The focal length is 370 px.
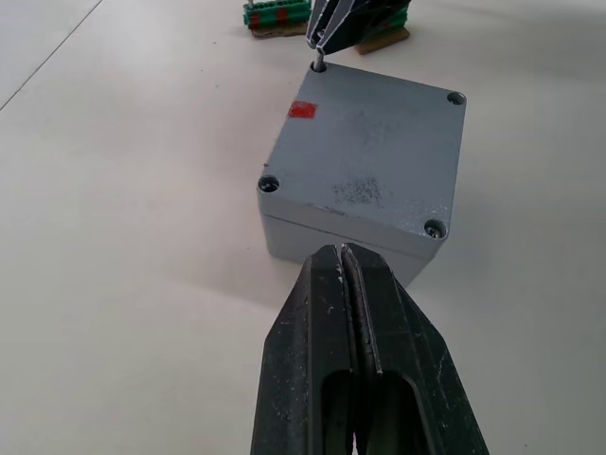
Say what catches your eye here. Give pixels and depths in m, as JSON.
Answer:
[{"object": "small screw", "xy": [319, 66], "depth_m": 0.150}]

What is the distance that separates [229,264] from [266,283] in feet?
0.059

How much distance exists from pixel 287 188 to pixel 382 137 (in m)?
0.041

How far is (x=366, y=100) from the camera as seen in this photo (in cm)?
14.4

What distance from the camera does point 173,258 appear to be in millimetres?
159

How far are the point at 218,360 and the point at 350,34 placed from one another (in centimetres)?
15.5

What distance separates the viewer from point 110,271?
6.11 inches

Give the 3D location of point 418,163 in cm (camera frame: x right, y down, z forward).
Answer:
(4.0, -2.2, 13.0)

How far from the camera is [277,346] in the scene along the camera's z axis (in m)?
0.063

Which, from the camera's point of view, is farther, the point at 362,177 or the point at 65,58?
the point at 65,58

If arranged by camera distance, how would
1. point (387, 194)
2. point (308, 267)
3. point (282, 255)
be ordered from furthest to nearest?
point (282, 255), point (387, 194), point (308, 267)

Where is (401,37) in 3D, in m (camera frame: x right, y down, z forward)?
(0.064, -0.121, 0.238)

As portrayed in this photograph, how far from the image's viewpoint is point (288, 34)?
236 mm

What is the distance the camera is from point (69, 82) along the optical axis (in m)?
0.214

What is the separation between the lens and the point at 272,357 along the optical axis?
6.2 centimetres

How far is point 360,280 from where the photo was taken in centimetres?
7.4

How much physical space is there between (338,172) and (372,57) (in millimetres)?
140

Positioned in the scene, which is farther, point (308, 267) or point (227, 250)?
point (227, 250)
